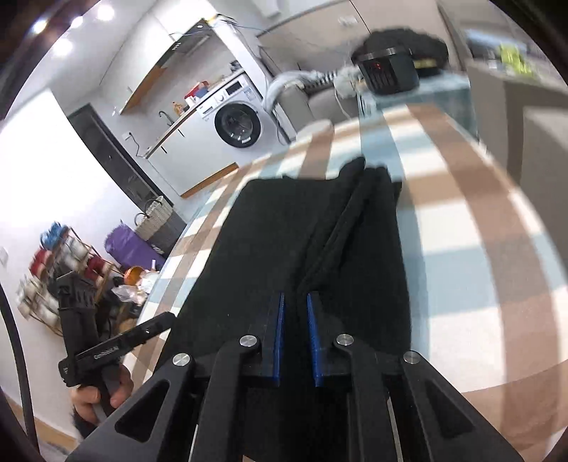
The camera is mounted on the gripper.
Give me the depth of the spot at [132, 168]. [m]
2.600 m.
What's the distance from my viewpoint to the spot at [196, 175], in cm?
272.2 cm.
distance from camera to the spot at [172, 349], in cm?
21.7 cm.
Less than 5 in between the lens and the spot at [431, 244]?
Nope.
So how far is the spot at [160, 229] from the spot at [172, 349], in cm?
154.6 cm.
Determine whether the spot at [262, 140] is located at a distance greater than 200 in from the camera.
Nope.
